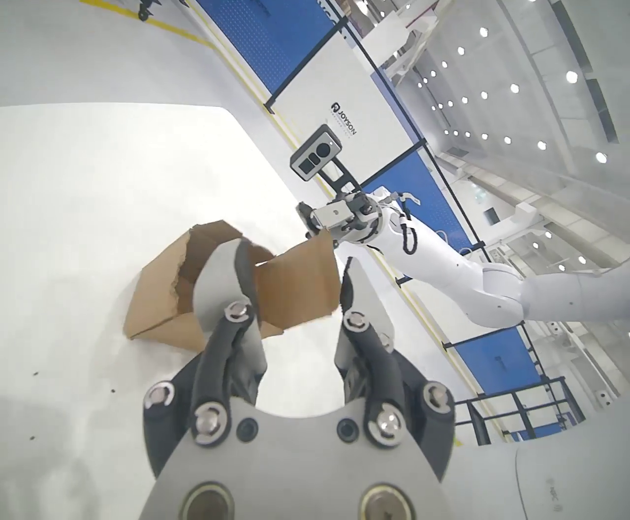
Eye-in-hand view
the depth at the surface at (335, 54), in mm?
It's roughly 2252 millimetres from the lens.
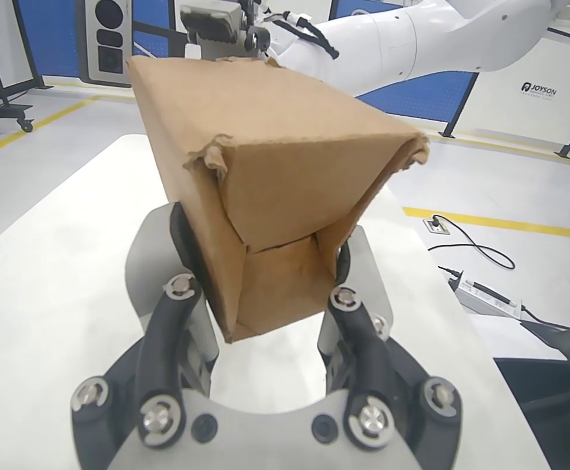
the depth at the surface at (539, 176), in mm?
It's roughly 2412 millimetres from the lens.
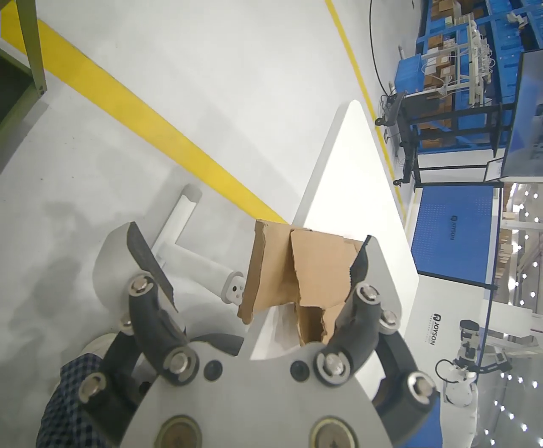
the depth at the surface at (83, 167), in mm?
It's roughly 528 millimetres from the lens.
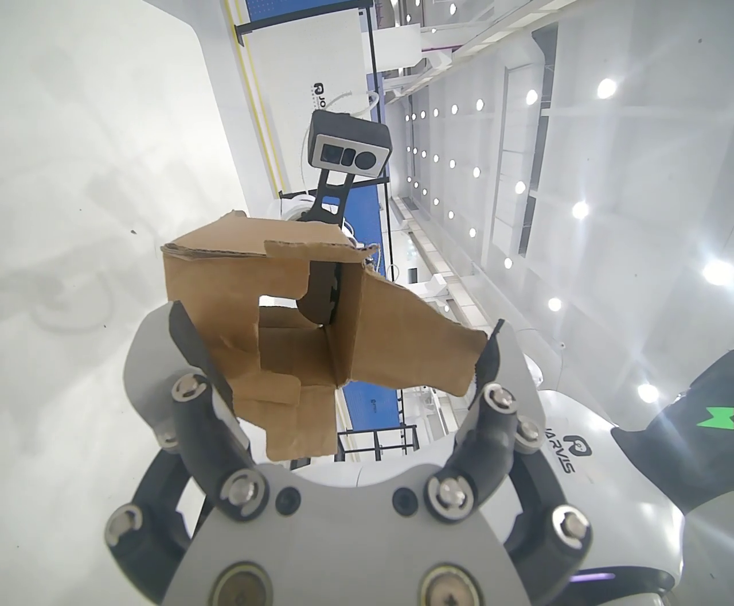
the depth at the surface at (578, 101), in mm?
It's roughly 3237 millimetres from the lens.
